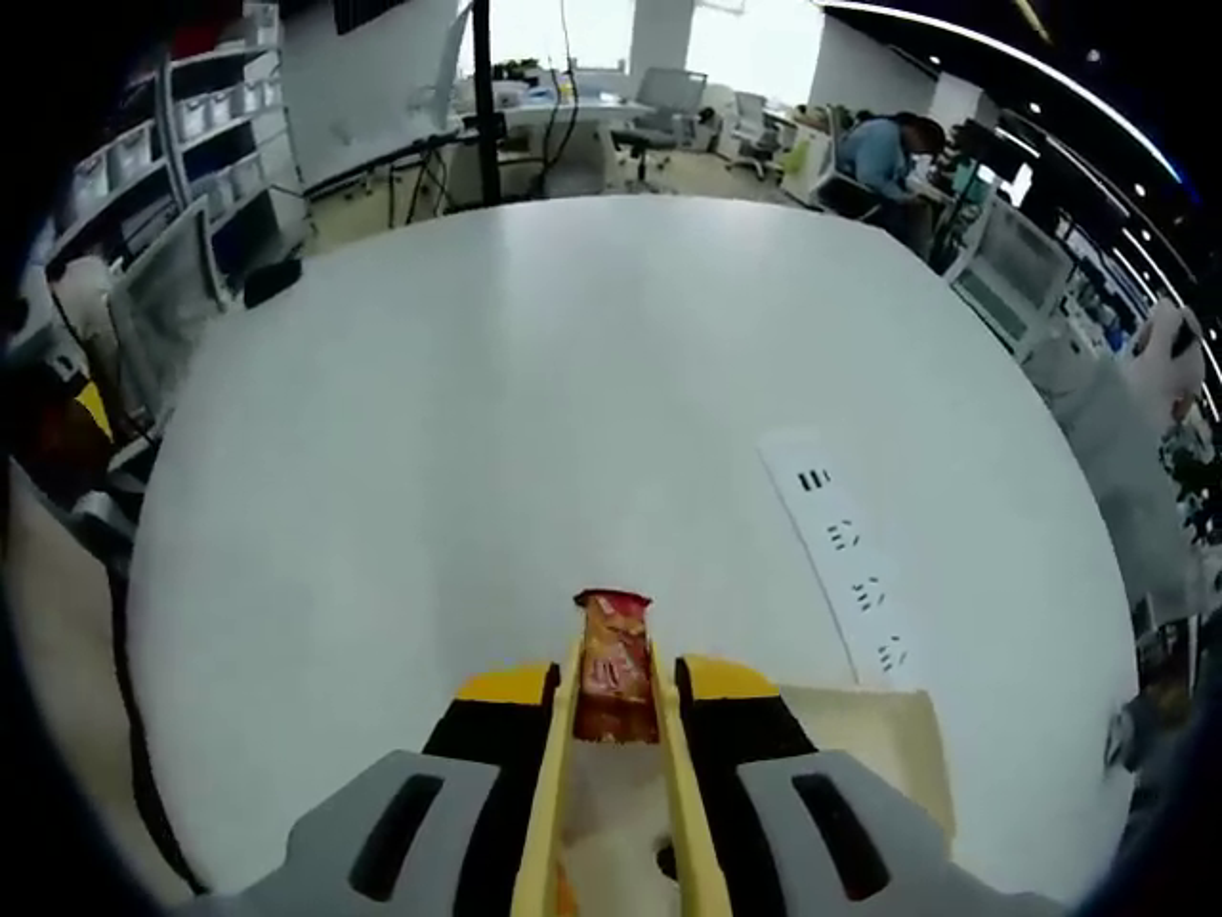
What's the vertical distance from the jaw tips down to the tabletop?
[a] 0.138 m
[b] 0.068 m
[b]
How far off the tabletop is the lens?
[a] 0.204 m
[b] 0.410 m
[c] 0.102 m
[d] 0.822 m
[a]
